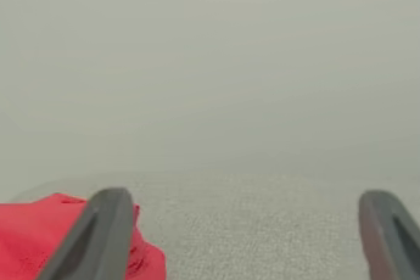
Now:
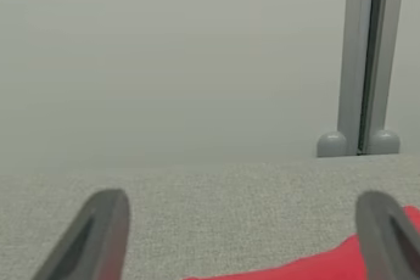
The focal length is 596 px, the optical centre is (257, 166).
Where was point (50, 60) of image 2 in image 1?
[242, 75]
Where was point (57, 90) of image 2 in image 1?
[244, 104]
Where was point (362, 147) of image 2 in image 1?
out of view
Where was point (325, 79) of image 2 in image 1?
out of view
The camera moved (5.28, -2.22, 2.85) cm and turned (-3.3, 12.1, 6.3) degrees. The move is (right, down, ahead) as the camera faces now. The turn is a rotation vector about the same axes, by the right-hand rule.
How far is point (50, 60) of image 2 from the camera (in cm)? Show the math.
Match in image 1: (242, 75)
Lens distortion: small
Corrected for the turn = (242, 75) rotated by (3.3, -12.1, -6.3) degrees = (100, 46)
Disparity in x = 100 - 50 = 50 px
Pixels from centre = 100 - 257 = -157 px
Depth = (focal length * move right - pixels from centre * move ahead) / disparity = (596 * 5.28 - (-157) * 2.85) / 50 = (3146.88 - (-447.45)) / 50 = 3594.33 / 50 = 71.9 cm
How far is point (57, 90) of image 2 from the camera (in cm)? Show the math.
Match in image 1: (244, 104)
Lens distortion: small
Corrected for the turn = (244, 104) rotated by (3.3, -12.1, -6.3) degrees = (106, 76)
Disparity in x = 106 - 57 = 49 px
Pixels from centre = 106 - 257 = -151 px
Depth = (focal length * move right - pixels from centre * move ahead) / disparity = (596 * 5.28 - (-151) * 2.85) / 49 = (3146.88 - (-430.35)) / 49 = 3577.23 / 49 = 73.0 cm
